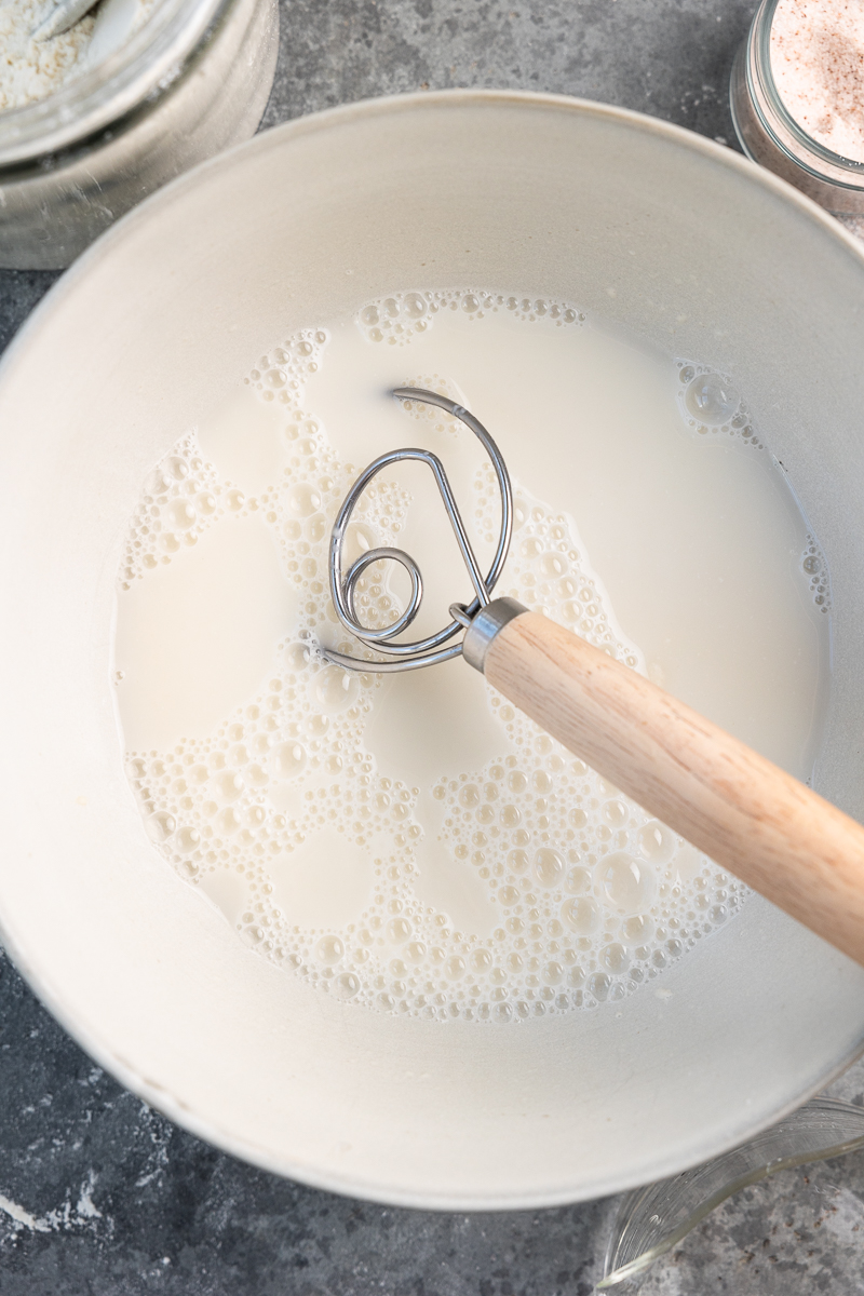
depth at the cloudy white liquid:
0.346 meters
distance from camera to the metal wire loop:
0.323 meters
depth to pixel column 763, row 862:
0.280 meters
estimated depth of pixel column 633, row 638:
0.348 meters
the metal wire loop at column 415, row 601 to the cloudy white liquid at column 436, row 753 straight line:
0.046 meters
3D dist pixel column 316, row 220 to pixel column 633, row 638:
0.132 meters
